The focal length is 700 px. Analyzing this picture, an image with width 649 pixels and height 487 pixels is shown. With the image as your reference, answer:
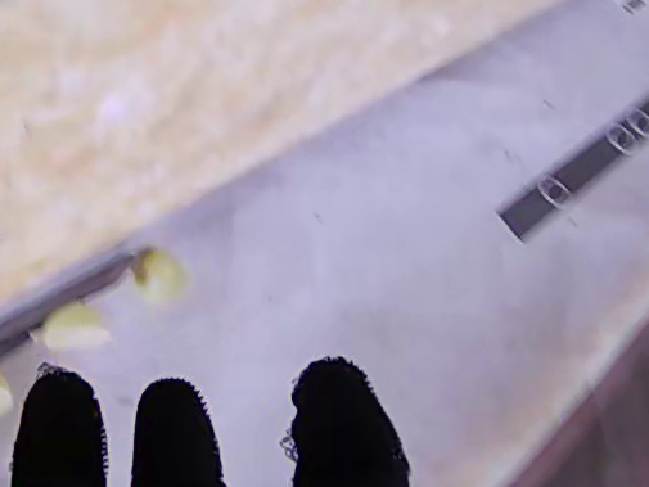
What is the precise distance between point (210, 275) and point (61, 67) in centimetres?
29.4

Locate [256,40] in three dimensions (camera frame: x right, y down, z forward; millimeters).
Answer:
(-38, -109, 373)

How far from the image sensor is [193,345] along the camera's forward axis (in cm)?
52.4

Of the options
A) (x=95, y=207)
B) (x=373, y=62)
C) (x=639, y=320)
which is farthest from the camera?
(x=639, y=320)

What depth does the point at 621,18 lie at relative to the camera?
85.7 cm

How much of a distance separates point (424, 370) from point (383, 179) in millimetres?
176

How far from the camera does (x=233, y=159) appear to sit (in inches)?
20.40

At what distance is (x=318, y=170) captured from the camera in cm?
62.7

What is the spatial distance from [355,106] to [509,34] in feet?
0.867

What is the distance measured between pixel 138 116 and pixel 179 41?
54 millimetres

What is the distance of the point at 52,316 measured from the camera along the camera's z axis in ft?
1.544

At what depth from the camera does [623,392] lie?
652 millimetres

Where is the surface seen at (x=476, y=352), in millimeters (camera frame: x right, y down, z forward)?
(125, 92, 613)

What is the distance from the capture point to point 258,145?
53.1 centimetres

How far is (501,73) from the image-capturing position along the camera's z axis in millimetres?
756

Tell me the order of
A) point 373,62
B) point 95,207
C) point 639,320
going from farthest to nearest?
point 639,320, point 373,62, point 95,207

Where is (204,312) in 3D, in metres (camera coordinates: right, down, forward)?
(-0.094, 0.053, 0.537)

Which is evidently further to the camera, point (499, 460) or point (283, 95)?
point (499, 460)

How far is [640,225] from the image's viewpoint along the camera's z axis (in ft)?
2.432

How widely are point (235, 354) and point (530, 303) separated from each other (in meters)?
0.279

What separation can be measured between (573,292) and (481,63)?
0.826 ft
